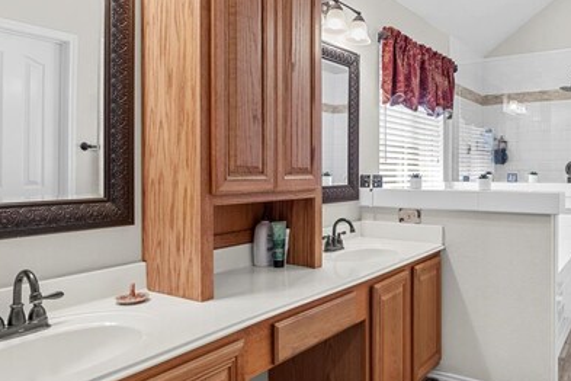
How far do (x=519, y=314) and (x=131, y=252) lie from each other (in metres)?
1.99

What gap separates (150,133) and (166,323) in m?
0.72

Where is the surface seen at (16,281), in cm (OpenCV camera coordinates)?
(-73, 25, 145)

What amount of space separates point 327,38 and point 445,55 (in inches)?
74.6

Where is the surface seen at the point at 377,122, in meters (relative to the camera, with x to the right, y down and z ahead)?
(0.65, -0.48, 3.32)

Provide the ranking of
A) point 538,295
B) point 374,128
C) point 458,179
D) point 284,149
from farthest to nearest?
point 458,179 → point 374,128 → point 538,295 → point 284,149

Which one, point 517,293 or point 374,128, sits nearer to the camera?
point 517,293

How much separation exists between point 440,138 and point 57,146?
331 cm

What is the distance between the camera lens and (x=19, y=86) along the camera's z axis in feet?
5.18

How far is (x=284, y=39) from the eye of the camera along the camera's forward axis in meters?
1.97

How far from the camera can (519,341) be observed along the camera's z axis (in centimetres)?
253

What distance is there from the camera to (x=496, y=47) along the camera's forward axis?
5.12m

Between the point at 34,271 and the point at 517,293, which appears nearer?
the point at 34,271

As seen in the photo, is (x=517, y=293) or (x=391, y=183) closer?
(x=517, y=293)

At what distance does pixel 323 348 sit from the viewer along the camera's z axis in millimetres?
2272

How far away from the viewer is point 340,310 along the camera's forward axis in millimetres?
1966

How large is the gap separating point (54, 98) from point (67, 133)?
0.12 metres

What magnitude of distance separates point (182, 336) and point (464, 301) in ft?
6.15

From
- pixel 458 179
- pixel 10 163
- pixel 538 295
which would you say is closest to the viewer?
pixel 10 163

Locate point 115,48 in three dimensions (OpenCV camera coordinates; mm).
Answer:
(-601, -511, 1787)

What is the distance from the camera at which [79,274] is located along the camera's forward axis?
5.65 ft

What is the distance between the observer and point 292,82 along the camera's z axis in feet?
6.61

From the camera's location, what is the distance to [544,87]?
4.82 m
